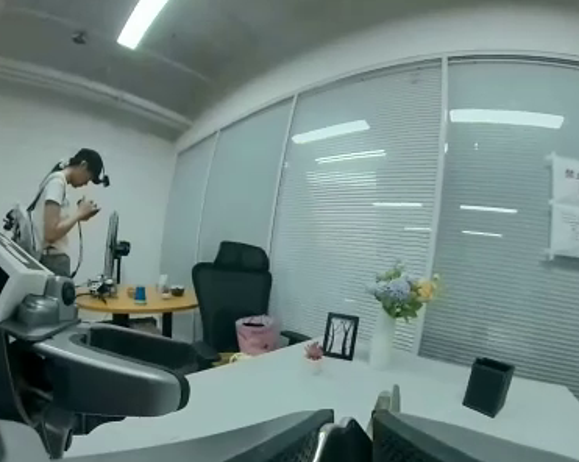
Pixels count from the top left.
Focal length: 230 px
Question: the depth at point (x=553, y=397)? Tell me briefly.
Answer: Somewhere near 0.29 metres.

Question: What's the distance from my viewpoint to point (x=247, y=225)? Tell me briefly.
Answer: It's roughly 1.91 metres from the lens.

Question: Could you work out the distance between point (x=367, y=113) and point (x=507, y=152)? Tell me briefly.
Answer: Roughly 0.82 metres in a straight line.

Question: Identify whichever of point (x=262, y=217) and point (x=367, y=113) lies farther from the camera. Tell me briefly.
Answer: Point (x=262, y=217) is further away.

